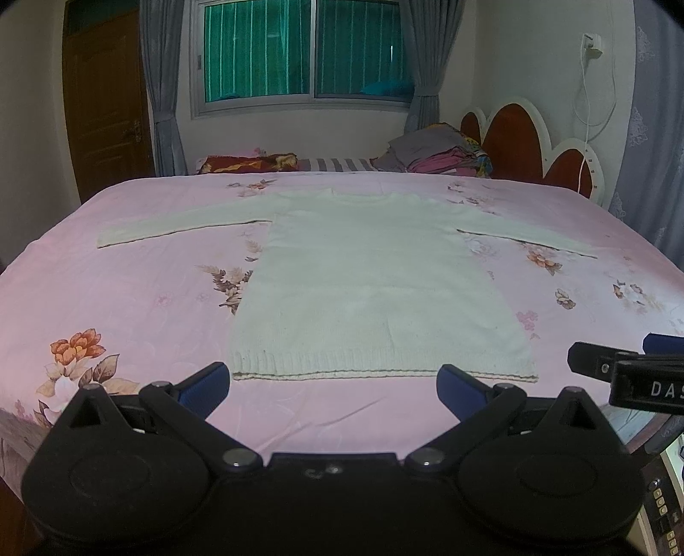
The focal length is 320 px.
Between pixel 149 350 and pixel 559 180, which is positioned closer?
pixel 149 350

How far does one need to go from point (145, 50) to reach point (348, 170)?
1.64 metres

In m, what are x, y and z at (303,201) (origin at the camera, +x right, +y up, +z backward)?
(-0.070, 0.191, -0.664)

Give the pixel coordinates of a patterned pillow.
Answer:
(248, 164)

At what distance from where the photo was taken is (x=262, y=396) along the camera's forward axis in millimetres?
276

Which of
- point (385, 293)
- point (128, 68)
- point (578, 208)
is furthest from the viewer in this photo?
point (128, 68)

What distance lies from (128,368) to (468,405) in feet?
1.07

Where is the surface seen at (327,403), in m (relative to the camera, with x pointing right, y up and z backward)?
(-0.008, -0.102, -0.274)

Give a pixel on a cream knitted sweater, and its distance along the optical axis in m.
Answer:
[368, 278], 0.436 m

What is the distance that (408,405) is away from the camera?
0.896ft

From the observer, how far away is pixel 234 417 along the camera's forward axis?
25.5 centimetres

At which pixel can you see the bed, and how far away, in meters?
(128, 291), 0.391 meters

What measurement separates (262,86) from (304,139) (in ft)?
1.64

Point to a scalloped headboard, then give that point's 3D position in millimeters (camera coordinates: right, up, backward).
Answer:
(535, 150), at (1010, 711, -1266)

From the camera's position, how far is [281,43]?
1.66m

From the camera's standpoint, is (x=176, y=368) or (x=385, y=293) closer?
(x=176, y=368)

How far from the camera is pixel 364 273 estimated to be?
0.45 m

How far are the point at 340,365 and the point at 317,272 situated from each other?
168mm

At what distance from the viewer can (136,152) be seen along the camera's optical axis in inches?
70.88

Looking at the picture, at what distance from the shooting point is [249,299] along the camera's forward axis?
1.269 ft

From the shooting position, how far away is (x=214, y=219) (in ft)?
1.93
